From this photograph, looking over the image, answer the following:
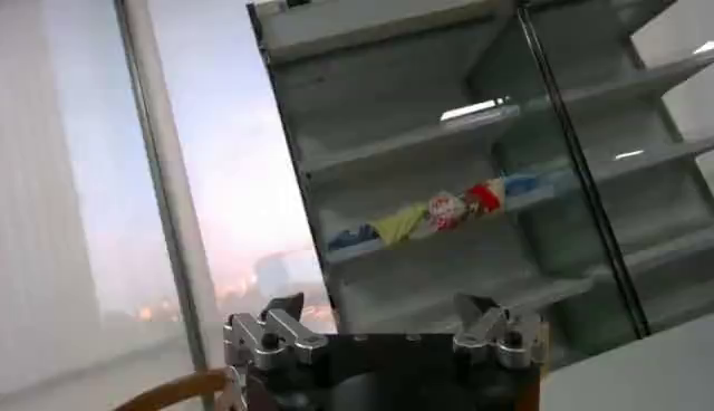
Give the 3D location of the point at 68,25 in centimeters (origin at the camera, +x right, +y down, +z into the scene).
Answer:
(-154.6, -98.6, 195.1)

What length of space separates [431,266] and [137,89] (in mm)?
1754

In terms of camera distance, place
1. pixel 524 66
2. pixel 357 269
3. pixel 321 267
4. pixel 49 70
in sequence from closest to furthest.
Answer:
pixel 321 267 → pixel 524 66 → pixel 357 269 → pixel 49 70

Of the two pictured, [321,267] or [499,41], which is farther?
[499,41]

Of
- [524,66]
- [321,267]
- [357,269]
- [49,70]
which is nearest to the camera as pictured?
[321,267]

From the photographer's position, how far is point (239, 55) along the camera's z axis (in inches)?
51.98

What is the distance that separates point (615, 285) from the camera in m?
1.253

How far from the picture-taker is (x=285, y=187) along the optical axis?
127.4 centimetres

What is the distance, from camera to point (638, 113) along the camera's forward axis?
1599 mm

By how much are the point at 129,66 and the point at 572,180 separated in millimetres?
2186

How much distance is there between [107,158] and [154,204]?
350 millimetres

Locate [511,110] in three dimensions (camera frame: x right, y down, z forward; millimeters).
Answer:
(599, -391, 1432)

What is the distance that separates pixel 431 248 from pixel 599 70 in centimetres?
106.1

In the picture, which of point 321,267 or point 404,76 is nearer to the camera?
point 321,267

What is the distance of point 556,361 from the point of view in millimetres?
1591

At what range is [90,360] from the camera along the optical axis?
172.3cm

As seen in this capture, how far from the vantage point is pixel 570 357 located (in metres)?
1.544

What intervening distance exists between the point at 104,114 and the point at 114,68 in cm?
25.8

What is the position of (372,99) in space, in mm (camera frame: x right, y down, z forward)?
(66, -520, 1739)

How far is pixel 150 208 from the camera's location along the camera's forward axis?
1.835 meters

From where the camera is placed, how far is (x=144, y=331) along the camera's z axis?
5.764ft

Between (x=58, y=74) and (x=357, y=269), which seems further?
(x=58, y=74)

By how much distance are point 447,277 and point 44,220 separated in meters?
1.968
